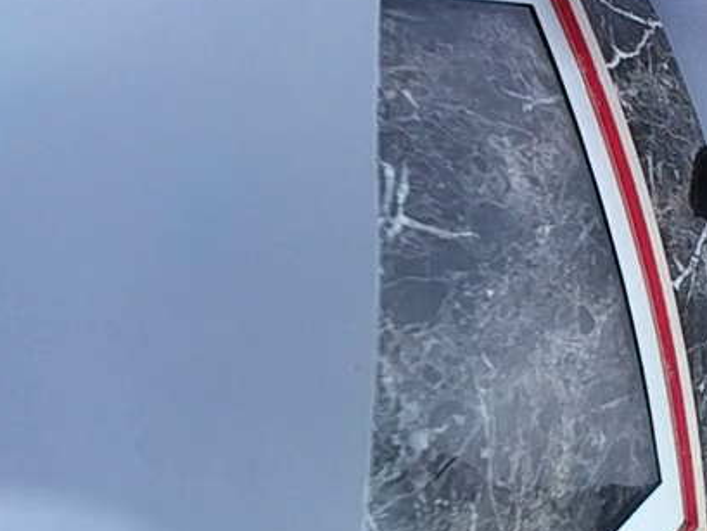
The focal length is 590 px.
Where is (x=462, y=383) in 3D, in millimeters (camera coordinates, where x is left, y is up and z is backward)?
(-47, -50, -249)

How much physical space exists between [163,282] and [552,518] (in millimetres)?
220

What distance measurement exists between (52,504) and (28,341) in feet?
0.17

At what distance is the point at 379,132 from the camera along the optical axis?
0.25m

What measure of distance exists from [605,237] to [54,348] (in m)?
0.30

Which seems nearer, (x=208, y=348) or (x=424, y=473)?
(x=208, y=348)

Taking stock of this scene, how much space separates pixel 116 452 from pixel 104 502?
17mm

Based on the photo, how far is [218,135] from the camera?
21.5cm

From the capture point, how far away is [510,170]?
29.1 cm

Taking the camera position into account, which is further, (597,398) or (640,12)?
(640,12)

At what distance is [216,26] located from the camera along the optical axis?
219 mm

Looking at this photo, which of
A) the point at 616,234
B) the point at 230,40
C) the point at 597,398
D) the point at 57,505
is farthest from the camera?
the point at 616,234

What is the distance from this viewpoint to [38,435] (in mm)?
163

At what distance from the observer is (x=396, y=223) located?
244 millimetres

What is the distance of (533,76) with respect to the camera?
319mm

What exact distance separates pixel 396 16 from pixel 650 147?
0.24 m

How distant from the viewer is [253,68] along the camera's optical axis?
0.740ft

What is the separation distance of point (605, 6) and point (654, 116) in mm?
92

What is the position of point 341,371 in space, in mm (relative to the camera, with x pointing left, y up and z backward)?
(5, -40, -221)

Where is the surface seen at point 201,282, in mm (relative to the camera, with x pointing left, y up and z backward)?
(53, -6, -203)

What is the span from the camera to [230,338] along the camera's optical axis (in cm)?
20.4

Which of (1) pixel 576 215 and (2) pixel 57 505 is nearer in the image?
(2) pixel 57 505

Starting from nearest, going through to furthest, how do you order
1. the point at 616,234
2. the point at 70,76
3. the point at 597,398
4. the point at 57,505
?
the point at 57,505 → the point at 70,76 → the point at 597,398 → the point at 616,234
